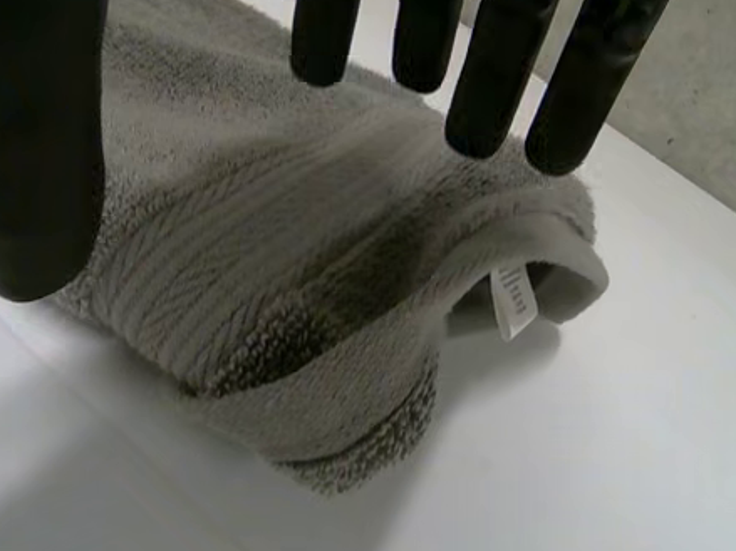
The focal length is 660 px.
**Find the distance between the surface at column 458, row 375 and the surface at column 649, row 417. In millimetres, please.**
87 mm

**Is the distance from the camera to the surface at column 661, row 334 greater than the distance to the surface at column 14, row 377?**
yes

**ok so the surface at column 728, row 20 and the surface at column 616, row 453, which one is further away from the camera in this shot**
the surface at column 728, row 20

**Does the surface at column 458, row 375 sit beyond the 100 mm mark from the camera?**
yes

**What's the range from the camera to the surface at column 428, row 536 in millimetres?**
175 mm

**need distance the surface at column 616, row 453 to the surface at column 428, row 536
In millimetres, please.**
94 mm

**How far does the surface at column 649, row 417 lie from the point of view of this shot in millimetres?**
263 mm

